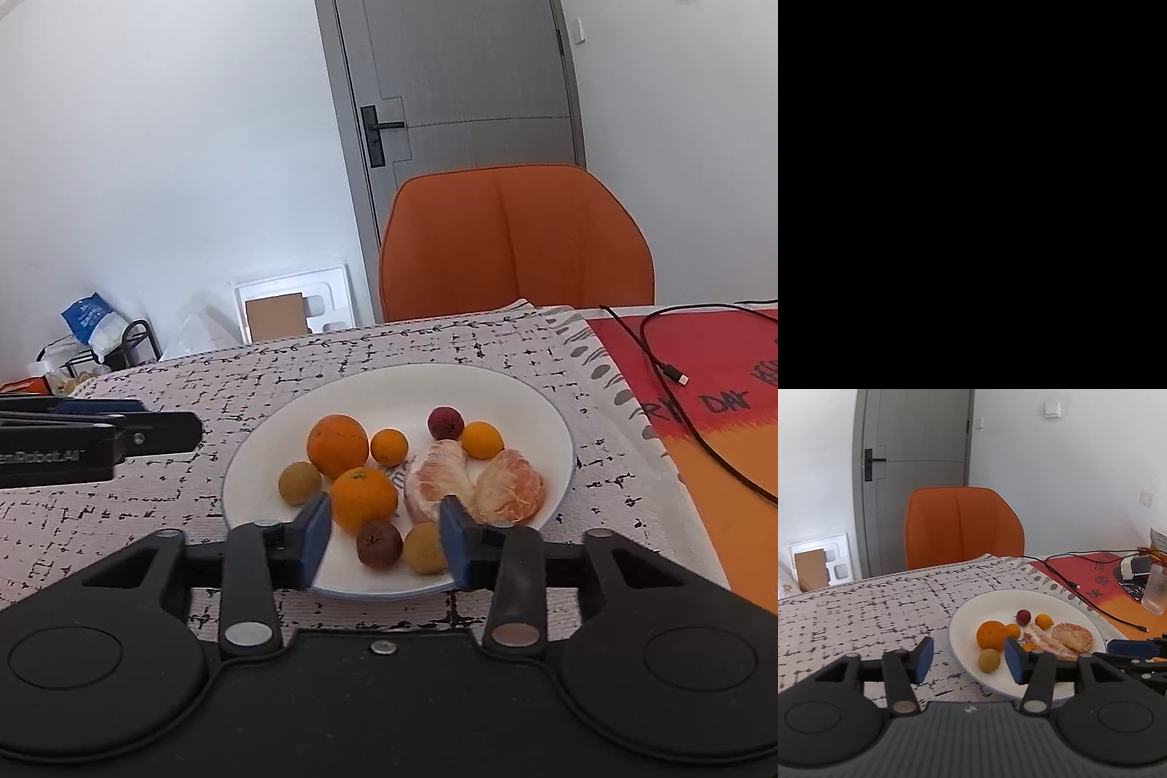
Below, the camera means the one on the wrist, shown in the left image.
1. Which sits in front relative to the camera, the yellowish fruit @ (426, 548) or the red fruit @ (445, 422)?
yellowish fruit
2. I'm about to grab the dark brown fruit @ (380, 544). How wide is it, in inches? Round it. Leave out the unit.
1
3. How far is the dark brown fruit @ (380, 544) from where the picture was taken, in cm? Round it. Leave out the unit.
22
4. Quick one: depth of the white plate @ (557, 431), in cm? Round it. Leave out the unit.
25
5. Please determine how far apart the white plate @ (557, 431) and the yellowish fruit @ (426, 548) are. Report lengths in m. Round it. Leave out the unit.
0.10
